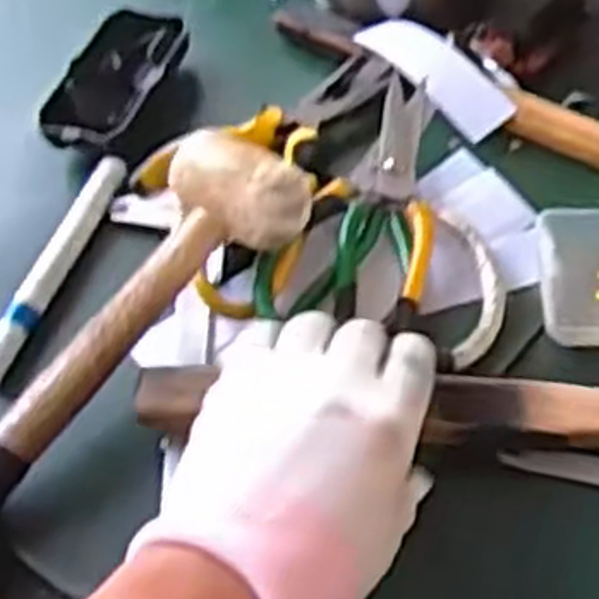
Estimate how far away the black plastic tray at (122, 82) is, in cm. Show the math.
Edge pixels: (163, 15), (60, 148)
Physical span ≈ 9.4 cm
Span in pixels = sqrt((163 - 60)^2 + (148 - 15)^2) = 168 px
Focal length ≈ 1130 px
Depth = focal length * physical span / span in pixels = 1130 * 9.4 / 168 = 63.2 cm
